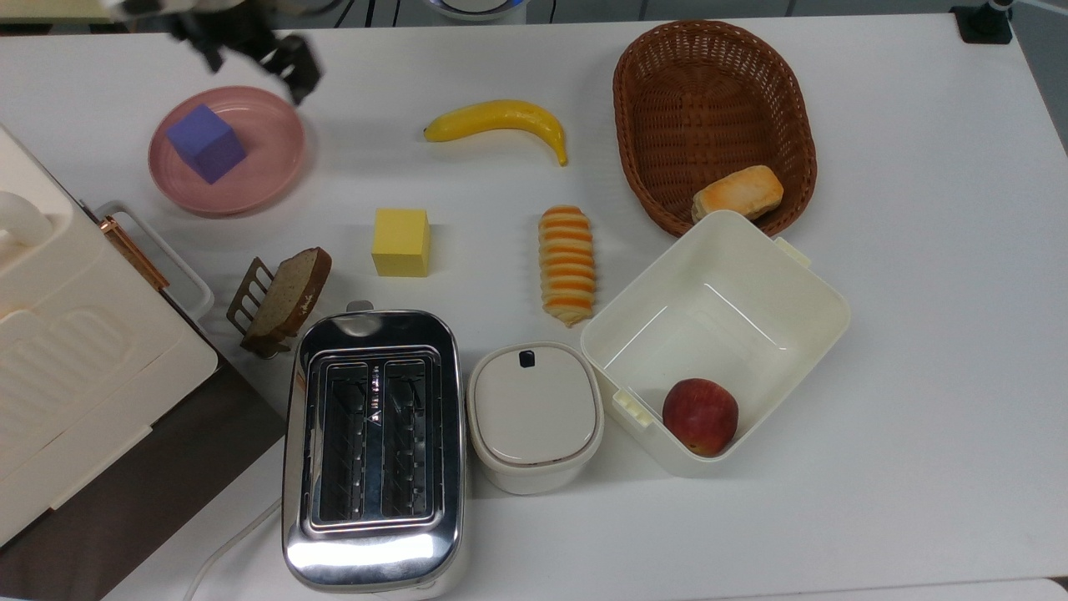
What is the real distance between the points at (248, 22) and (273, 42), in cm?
3.8
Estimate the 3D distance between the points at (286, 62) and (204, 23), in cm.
7.8
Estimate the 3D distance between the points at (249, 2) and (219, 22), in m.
0.030
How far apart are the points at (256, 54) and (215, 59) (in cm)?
10.0
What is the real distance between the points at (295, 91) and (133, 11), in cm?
18.2
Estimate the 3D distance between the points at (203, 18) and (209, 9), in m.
0.011
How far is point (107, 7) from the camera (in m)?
0.571
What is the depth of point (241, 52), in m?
0.685
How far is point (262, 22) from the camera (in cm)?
65.7
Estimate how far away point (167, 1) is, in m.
0.583
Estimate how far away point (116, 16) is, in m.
0.582
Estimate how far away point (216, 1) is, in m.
0.593
